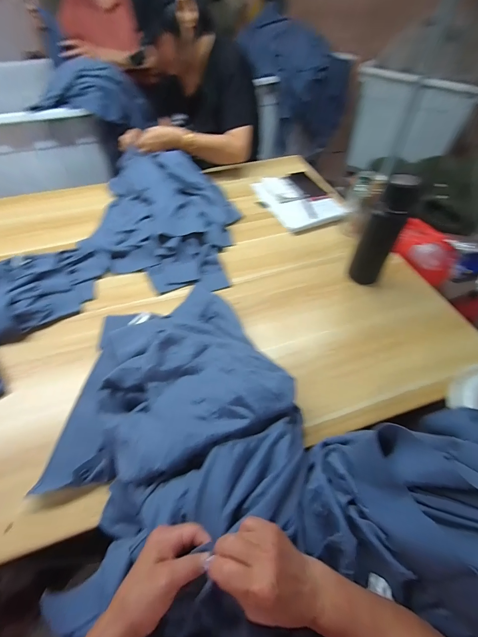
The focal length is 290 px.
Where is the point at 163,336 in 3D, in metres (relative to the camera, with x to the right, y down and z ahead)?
(-0.130, 0.031, 0.505)

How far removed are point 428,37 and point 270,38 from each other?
89.5 cm

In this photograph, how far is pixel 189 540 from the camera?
316 mm

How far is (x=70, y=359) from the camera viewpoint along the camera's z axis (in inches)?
23.13

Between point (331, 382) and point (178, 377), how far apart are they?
285 mm

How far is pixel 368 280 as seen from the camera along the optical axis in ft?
2.243

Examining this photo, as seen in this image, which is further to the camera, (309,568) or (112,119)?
(112,119)

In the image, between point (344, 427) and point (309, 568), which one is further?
point (344, 427)

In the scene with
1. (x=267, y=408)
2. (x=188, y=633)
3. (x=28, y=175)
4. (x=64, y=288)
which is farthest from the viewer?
(x=28, y=175)

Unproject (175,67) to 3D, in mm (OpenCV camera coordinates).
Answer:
(-202, -805, 934)

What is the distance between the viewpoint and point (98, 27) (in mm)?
1692

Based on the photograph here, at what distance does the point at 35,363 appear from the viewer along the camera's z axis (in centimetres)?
57.7

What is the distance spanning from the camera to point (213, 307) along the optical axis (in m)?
0.637

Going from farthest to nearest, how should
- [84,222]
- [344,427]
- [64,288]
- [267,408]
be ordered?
[84,222]
[64,288]
[344,427]
[267,408]

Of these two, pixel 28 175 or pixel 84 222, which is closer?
pixel 84 222

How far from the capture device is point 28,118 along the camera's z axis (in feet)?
3.763

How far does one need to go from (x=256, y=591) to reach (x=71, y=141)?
1602mm

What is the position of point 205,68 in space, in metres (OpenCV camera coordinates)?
(-0.109, -0.831, 0.969)

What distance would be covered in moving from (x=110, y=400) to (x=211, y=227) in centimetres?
49.7

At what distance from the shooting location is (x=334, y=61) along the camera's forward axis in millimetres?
1772

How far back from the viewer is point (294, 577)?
0.932 feet

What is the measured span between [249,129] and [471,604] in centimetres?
115.6

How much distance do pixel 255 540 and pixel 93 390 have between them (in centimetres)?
36.4
